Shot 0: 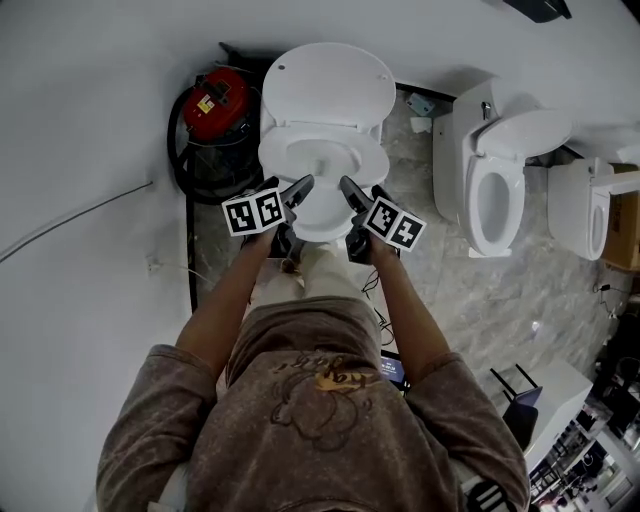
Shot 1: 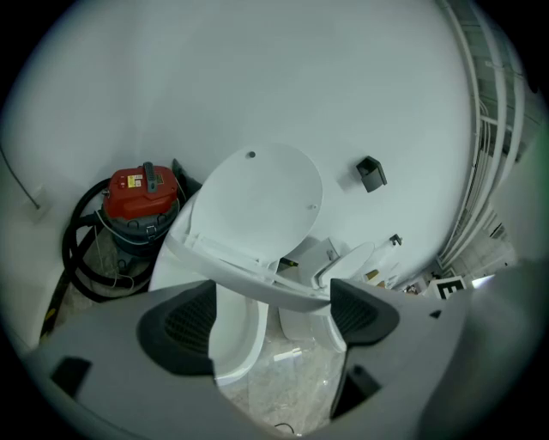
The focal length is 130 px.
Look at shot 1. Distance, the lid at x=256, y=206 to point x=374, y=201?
around 909 millimeters
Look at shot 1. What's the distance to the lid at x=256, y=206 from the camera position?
around 393 millimeters
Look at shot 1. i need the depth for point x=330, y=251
around 780 millimeters
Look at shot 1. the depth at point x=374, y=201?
around 815 millimeters
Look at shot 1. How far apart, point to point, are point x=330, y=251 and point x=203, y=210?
around 750 millimeters
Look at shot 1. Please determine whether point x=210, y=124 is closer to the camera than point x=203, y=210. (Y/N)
N
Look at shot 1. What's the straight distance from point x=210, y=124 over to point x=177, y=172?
around 282 millimeters
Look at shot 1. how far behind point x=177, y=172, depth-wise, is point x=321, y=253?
around 283 millimeters
